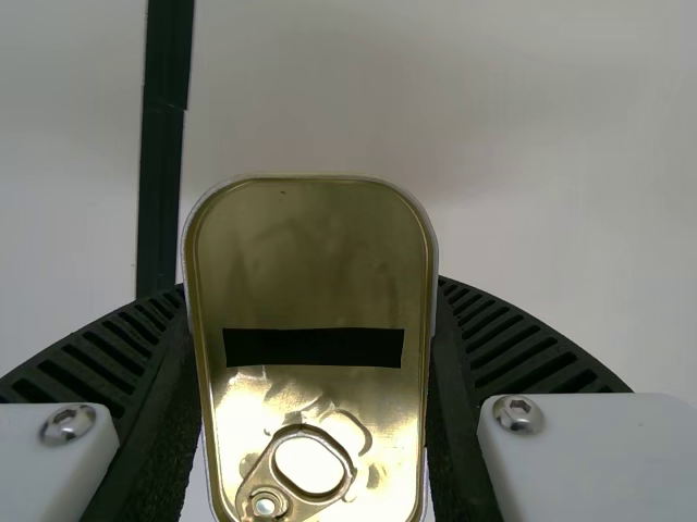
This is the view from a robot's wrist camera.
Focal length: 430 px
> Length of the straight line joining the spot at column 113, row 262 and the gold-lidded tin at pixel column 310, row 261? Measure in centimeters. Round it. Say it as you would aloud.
fourteen centimetres
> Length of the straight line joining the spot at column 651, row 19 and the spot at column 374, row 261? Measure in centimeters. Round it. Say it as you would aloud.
eighteen centimetres
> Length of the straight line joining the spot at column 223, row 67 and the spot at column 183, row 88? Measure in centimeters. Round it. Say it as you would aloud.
two centimetres
